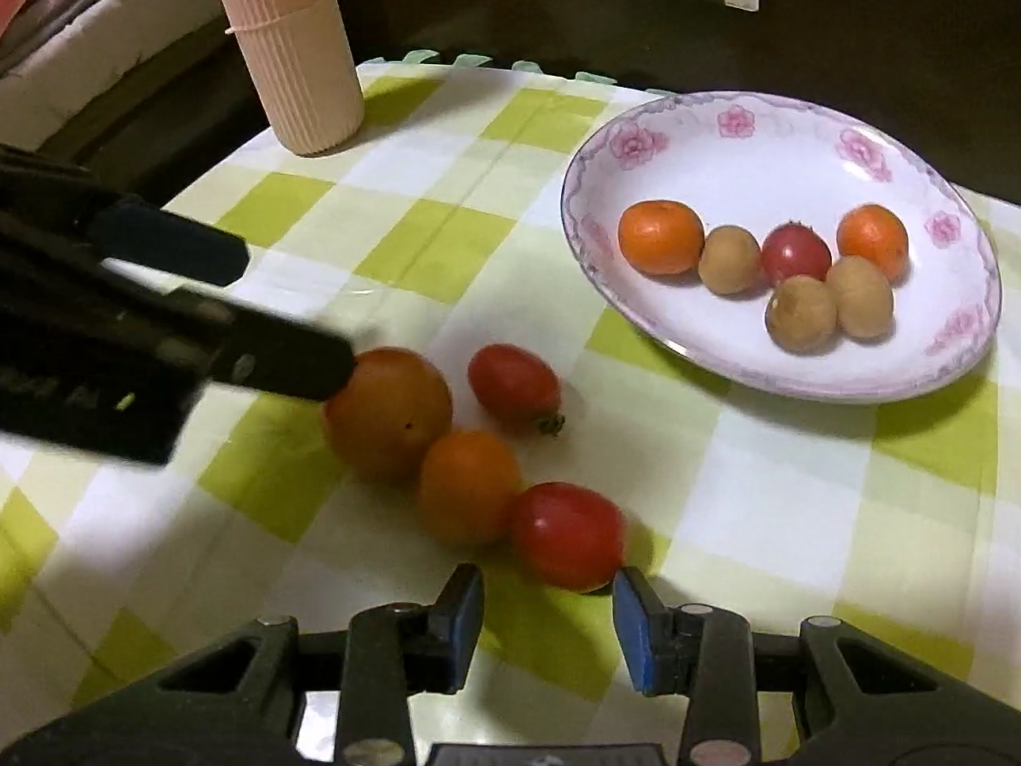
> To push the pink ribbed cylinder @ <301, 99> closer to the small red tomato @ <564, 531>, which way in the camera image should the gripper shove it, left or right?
right
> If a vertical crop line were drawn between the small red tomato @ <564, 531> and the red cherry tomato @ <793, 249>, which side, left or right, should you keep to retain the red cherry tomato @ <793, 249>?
right
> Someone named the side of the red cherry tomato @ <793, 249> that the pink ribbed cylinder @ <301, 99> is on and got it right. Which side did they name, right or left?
left
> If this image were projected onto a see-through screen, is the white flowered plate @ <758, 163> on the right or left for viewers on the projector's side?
right
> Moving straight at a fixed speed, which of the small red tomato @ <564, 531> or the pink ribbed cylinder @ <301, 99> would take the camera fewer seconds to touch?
the small red tomato
